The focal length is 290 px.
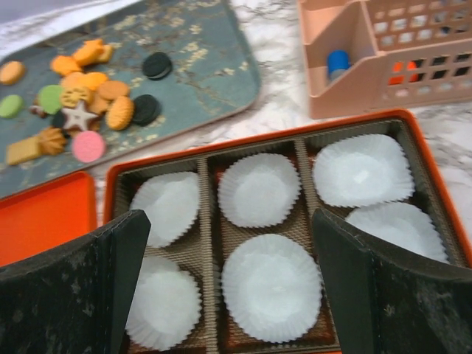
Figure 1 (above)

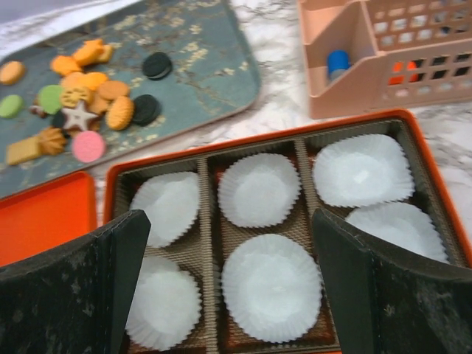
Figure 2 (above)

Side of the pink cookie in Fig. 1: left.
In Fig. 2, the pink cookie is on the left.
